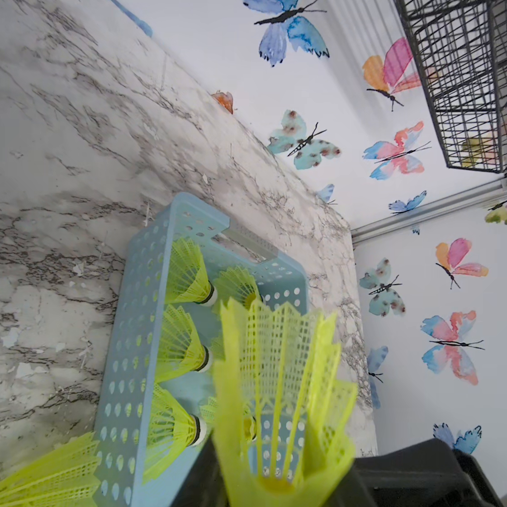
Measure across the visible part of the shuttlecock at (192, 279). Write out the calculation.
Actual size ≈ 5.5 cm
Endpoints: (191, 301), (195, 242)
Size in the image = √((195 − 191)² + (301 − 242)²) = 59 px
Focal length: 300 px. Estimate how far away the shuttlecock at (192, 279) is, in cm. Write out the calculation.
Depth = focal length × actual size / size in the image = 300 × 5.5 / 59 = 28.0 cm
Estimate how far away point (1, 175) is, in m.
0.23
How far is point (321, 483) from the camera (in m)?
0.07
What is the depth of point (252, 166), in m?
0.52
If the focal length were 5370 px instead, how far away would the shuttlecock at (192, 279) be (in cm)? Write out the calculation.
Depth = focal length × actual size / size in the image = 5370 × 5.5 / 59 = 500.6 cm
